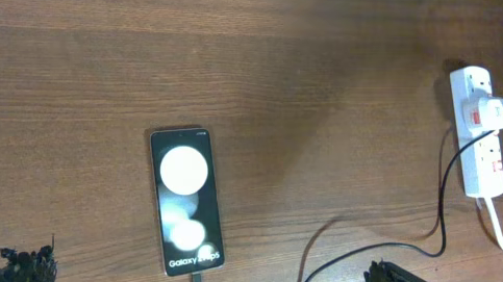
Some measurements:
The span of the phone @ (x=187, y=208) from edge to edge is 0.070 m.
